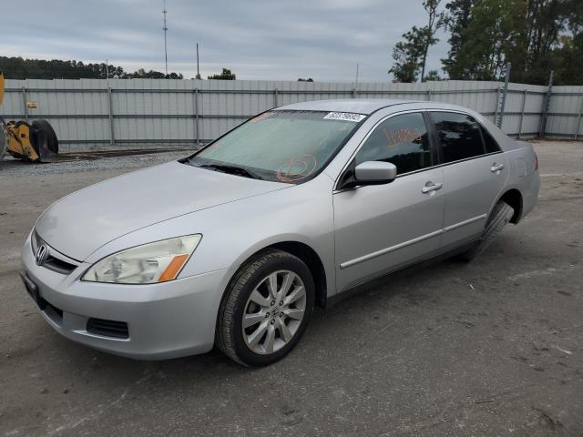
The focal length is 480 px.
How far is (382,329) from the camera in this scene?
11.0 feet

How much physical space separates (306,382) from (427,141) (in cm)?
216

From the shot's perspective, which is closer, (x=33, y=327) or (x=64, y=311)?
(x=64, y=311)

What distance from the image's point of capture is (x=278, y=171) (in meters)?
3.22

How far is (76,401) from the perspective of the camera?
2.52 metres

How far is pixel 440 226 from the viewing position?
383 cm

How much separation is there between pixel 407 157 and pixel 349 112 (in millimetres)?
559

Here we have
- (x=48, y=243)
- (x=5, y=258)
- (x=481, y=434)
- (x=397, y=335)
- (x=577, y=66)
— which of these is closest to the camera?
(x=481, y=434)

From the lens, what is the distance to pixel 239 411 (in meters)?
2.46

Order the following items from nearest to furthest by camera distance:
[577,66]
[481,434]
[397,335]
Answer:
[481,434]
[397,335]
[577,66]

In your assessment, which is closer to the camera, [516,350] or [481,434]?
[481,434]

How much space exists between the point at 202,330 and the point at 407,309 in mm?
1794

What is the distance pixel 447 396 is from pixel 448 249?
1.71 meters

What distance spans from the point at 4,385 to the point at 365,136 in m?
2.68

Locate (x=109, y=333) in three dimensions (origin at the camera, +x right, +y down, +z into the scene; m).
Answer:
(-0.92, 0.58, 2.42)

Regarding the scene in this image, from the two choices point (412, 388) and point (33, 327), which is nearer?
point (412, 388)

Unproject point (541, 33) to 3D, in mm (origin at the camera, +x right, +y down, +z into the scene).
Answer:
(23015, -17062, 44219)

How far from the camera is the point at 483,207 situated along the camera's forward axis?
4289 millimetres

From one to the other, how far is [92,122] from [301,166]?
49.8 ft

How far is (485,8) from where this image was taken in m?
42.0

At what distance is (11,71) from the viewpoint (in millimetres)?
20266

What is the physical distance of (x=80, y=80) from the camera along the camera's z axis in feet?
52.1

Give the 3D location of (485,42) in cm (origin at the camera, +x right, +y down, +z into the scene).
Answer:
(1738, -1582, 4312)
